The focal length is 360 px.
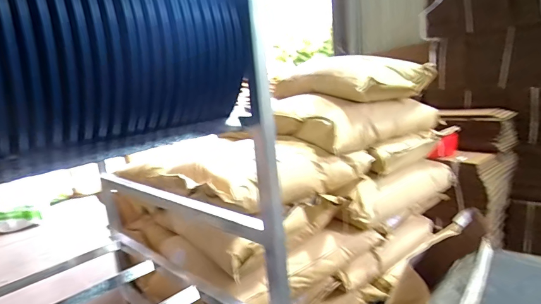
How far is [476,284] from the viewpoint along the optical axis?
0.796 m

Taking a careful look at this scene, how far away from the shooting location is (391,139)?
1376 millimetres

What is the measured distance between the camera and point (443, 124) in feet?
4.805

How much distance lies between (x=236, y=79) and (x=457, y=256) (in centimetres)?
83.5

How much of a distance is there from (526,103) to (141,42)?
169.6cm

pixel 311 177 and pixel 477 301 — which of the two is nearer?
pixel 477 301

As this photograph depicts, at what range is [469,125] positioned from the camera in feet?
4.782

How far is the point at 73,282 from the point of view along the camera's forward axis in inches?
76.25

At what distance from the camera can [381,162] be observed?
127.1cm

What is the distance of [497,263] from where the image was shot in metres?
0.994

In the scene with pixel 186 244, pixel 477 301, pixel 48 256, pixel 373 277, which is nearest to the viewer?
pixel 477 301

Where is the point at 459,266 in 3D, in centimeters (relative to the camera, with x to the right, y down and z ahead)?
(50.3, 30.4, 95.1)

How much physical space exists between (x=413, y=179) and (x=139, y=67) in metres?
1.153

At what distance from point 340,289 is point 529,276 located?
55.1 cm

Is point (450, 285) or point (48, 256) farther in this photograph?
point (48, 256)

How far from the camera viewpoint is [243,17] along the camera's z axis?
0.540 meters

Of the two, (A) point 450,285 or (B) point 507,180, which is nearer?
(A) point 450,285

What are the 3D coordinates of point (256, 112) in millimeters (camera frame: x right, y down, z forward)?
(-22, -64, 582)

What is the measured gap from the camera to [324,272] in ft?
3.818

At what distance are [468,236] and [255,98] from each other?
0.752 meters

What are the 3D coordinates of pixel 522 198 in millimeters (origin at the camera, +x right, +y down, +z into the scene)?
(1217, 226, 1731)

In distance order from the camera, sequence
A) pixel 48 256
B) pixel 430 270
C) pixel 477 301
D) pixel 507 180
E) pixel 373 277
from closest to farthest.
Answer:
pixel 477 301
pixel 430 270
pixel 373 277
pixel 507 180
pixel 48 256

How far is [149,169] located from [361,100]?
0.847 metres
